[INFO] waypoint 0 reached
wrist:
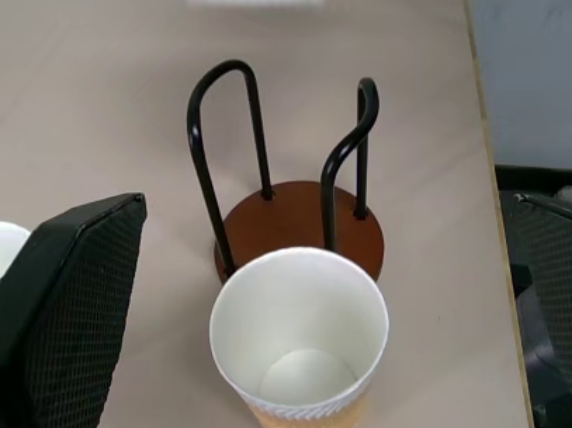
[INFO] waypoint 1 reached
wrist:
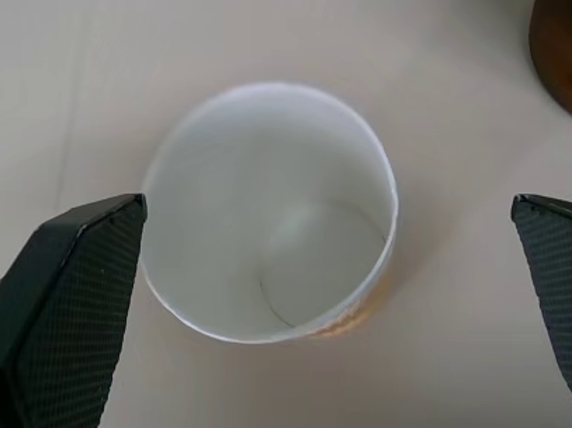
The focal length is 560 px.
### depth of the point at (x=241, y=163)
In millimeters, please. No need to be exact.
175 millimeters or so.

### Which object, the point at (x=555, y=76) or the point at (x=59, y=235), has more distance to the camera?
It would be the point at (x=555, y=76).

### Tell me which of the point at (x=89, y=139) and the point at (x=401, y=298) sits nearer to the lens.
That would be the point at (x=401, y=298).

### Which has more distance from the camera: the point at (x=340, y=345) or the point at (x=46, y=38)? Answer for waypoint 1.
The point at (x=46, y=38).

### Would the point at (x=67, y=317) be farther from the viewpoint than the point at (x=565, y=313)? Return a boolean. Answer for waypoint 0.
false

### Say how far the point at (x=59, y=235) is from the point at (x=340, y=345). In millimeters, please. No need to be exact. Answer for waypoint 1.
150 millimeters

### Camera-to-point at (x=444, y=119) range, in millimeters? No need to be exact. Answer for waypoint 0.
Around 411 millimeters.

